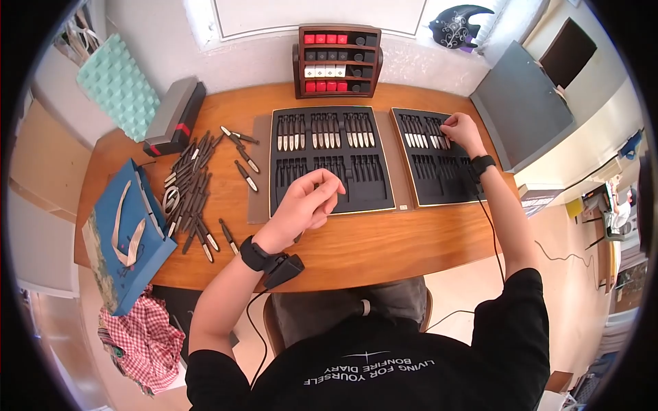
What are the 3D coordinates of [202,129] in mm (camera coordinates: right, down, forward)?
(-310, -181, 418)

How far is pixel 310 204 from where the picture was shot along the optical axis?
0.856 ft

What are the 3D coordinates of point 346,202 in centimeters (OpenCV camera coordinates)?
(2.8, -0.4, 37.2)

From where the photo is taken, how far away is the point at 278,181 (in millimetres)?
377

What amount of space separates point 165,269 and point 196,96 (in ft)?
1.367

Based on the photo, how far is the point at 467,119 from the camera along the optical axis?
1.192 ft

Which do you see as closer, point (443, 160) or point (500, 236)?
point (500, 236)

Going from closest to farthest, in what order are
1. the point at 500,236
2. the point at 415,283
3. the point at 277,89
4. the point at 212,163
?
the point at 500,236
the point at 212,163
the point at 277,89
the point at 415,283

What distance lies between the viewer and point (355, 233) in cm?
37.5

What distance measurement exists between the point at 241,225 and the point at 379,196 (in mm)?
257

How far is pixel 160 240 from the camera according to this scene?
28.9 centimetres

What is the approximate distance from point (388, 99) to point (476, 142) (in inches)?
9.87

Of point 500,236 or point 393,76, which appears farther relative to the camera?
point 393,76

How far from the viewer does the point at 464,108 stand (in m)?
0.499

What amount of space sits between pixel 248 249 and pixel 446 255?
0.370 metres

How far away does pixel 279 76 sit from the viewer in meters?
0.467

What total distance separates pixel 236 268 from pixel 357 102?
444 mm

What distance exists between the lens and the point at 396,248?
1.201 ft

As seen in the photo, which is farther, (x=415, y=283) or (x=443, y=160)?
(x=415, y=283)

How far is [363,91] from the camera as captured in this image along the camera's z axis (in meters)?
0.422

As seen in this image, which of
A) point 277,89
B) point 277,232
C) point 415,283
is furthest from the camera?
point 415,283

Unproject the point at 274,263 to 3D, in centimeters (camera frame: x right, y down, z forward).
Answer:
(-8.3, 8.7, 29.5)

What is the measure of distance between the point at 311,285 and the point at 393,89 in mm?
527
